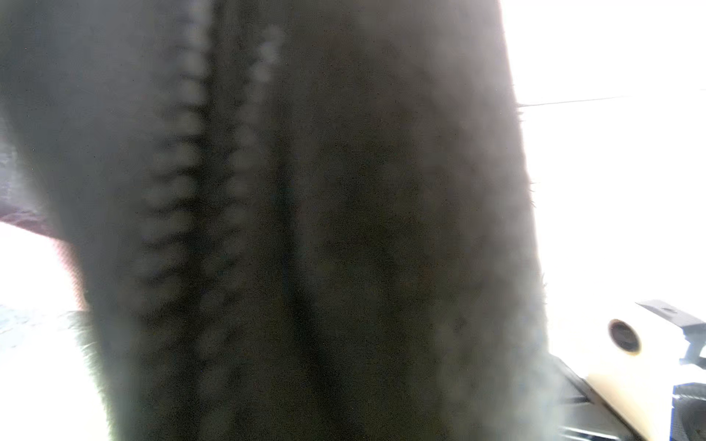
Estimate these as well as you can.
Q1. From the camera's point of view, is the surface at (580,81) more than 1 metre away?
A1. no

Q2. How far off is the surface at (596,389) from whoever took this picture?
A2. 0.177 metres

Q3. What distance separates the surface at (634,238) from the camera?
A3. 0.543 metres

Q4. I need the actual distance from the surface at (580,81) to the surface at (549,106), not the on-screen one.
A4. 0.100 metres

Q5. What's the 3D distance the surface at (605,101) to the surface at (634,238)?
A5. 0.303 metres

